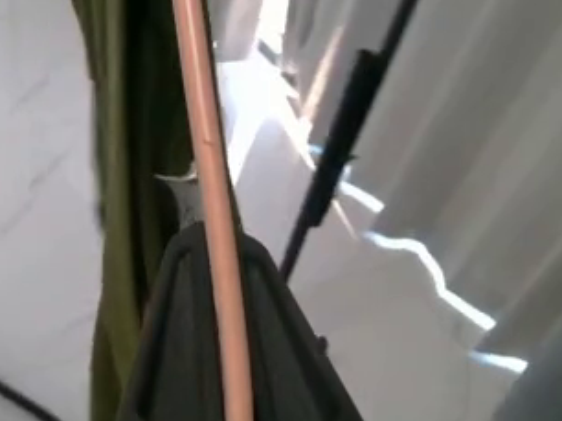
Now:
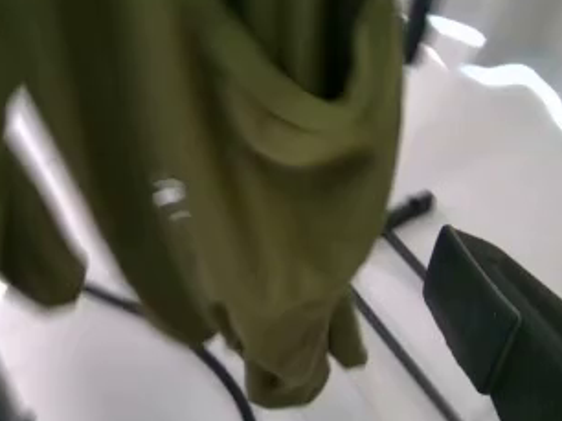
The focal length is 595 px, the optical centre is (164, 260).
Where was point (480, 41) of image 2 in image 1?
[380, 209]
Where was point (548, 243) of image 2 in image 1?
[421, 402]
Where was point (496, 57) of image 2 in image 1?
[394, 229]
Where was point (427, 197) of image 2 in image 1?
[320, 343]
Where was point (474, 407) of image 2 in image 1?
out of view
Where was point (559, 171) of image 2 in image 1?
[436, 338]
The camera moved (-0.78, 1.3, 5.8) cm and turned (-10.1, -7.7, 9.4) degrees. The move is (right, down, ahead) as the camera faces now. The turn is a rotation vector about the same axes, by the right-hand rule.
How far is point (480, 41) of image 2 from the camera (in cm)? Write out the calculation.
Same point in image 1: (380, 209)
Lens distortion: small
Without the rotation = (380, 209) rotated by (10.1, 7.7, -9.4) degrees = (464, 49)
Shift in x = 464 − 480 = -16 px
Pixels from centre = 464 − 164 = 300 px
Depth = (focal length × move right − pixels from centre × move ahead) ÷ shift = (595 × (-0.78) − 300 × 5.8) ÷ (-16) = (-464.1 − 1740) ÷ (-16) = -2204.1 ÷ (-16) = 137.8 cm
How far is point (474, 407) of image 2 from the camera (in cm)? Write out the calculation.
Same point in image 1: out of view, so can't triangulate
Estimated depth ≈ 100.8 cm
